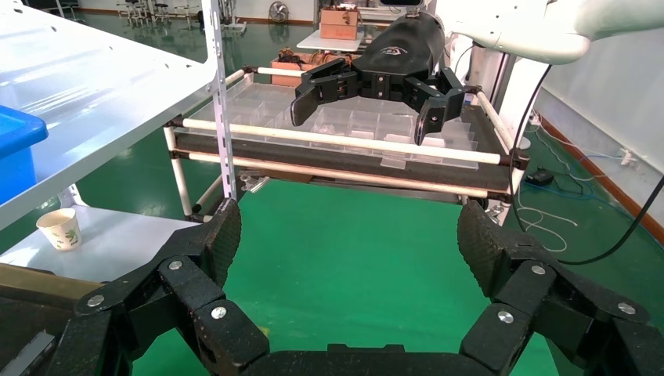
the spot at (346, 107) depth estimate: 130.0 centimetres.
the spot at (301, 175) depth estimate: 105.9 centimetres.
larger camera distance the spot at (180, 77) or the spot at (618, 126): The spot at (618, 126).
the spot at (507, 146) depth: 100.9 centimetres.
